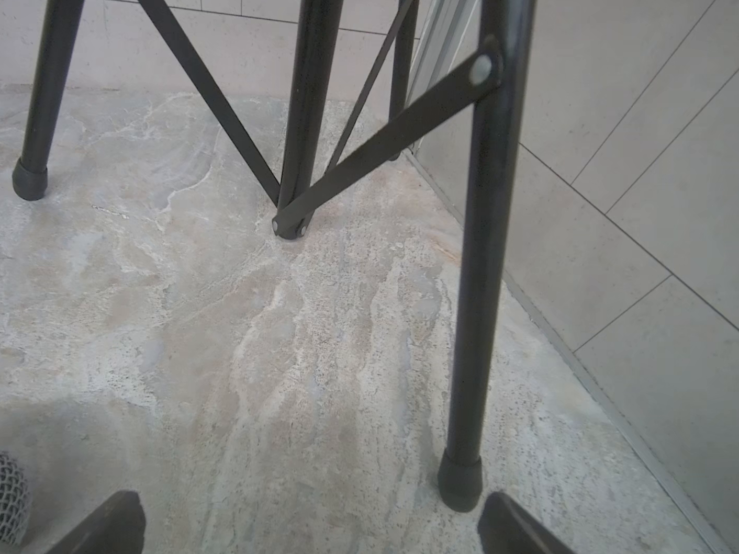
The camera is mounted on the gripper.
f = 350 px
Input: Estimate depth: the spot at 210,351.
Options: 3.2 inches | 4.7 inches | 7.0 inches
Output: 7.0 inches
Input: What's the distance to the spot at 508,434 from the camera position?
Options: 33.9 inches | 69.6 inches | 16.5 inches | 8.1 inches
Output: 8.1 inches
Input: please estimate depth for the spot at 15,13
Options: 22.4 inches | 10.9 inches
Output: 10.9 inches
